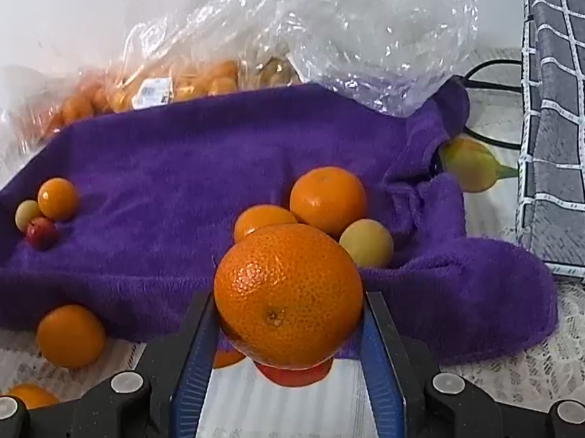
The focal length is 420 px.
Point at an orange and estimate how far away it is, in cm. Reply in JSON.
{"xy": [288, 290], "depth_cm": 10.5}
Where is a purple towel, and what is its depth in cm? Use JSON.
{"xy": [166, 178], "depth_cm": 31.9}
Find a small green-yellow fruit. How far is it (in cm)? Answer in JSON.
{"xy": [365, 241], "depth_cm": 19.1}
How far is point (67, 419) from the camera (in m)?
0.07
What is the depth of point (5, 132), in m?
0.41
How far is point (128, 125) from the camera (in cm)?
36.9
